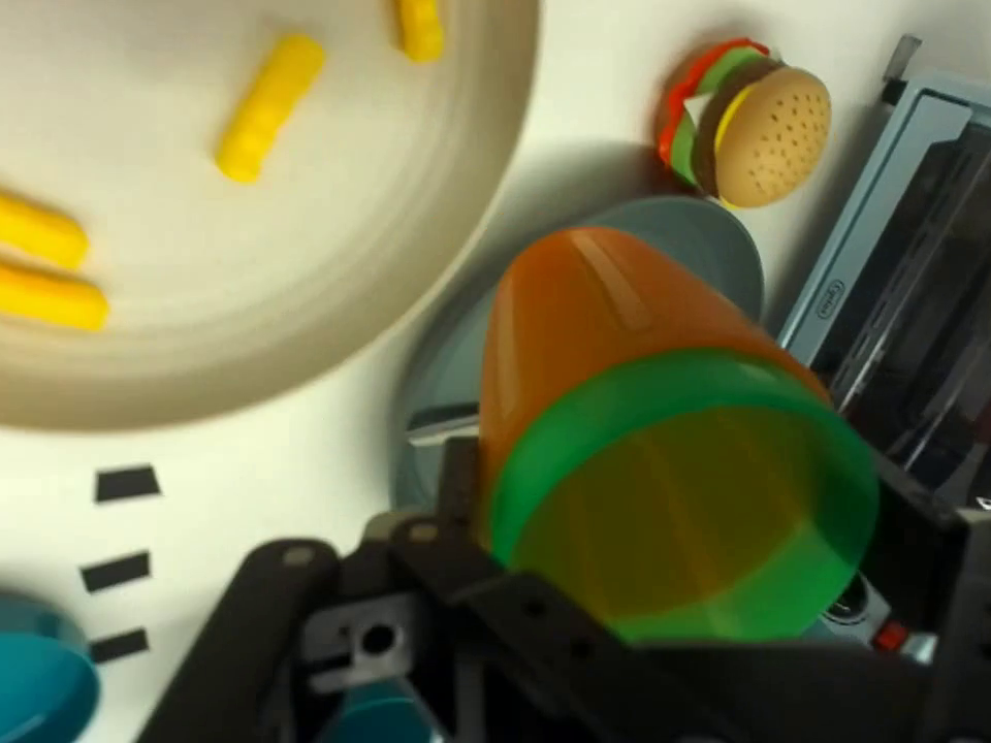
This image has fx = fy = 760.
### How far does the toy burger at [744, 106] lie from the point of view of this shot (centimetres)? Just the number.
33.3

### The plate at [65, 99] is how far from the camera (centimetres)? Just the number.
22.5

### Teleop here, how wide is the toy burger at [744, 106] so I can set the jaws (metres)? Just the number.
0.079

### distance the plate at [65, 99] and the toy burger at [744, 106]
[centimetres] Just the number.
26.1

